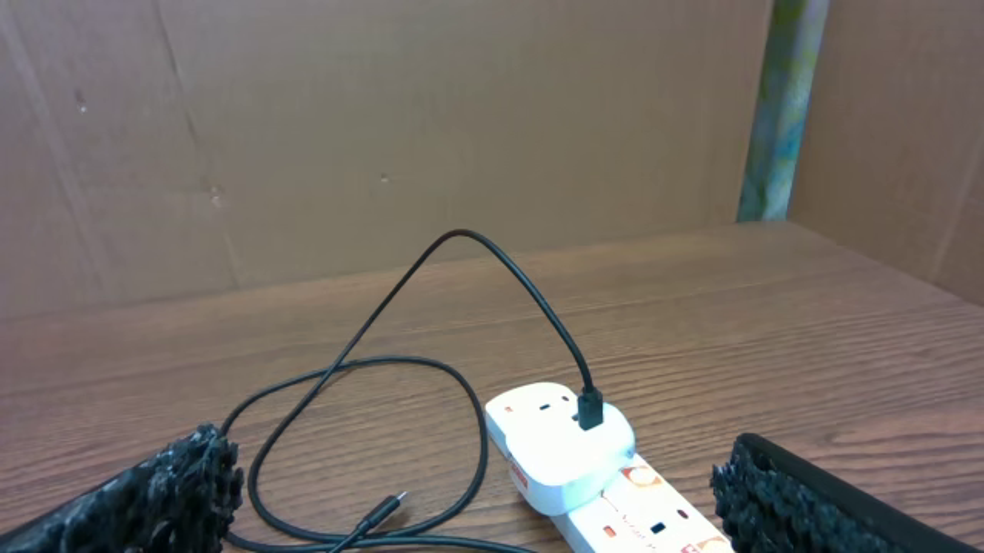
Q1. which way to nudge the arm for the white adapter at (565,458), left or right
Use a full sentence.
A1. With respect to the fingers, the white adapter at (565,458) is located on the right.

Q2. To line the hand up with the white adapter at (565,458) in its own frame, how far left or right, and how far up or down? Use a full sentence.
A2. In the gripper frame, pointing the fingers straight at the white adapter at (565,458) calls for a shift of 4.0 centimeters right and 12.8 centimeters down.

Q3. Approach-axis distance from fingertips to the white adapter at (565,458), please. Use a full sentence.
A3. Along the gripper's pointing direction, the white adapter at (565,458) lies ahead of the fingertips by 12.9 centimeters.

